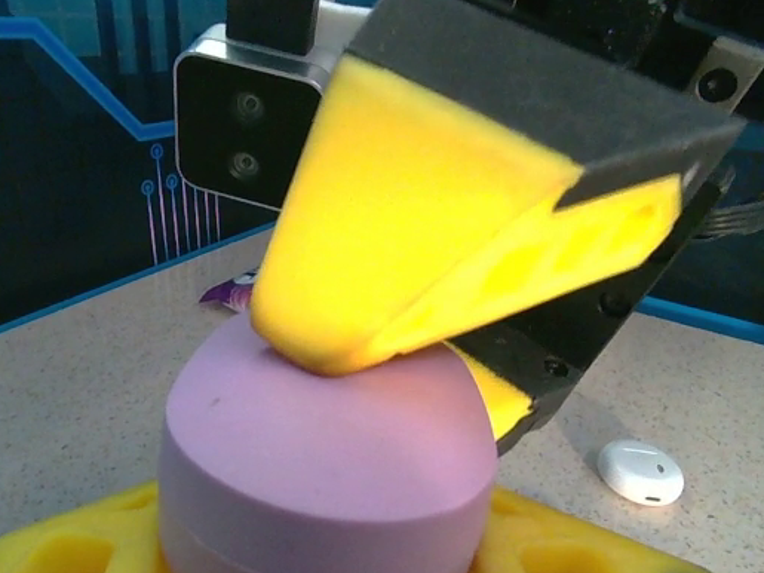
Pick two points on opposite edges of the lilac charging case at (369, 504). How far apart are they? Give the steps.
Physical span ≈ 3.5 cm
Opposite edges: (159, 473), (483, 522)
Span in the image = sqrt((483 - 159)^2 + (522 - 473)^2) = 328 px
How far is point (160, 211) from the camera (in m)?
0.697
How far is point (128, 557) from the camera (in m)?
0.063
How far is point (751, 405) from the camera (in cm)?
45.8
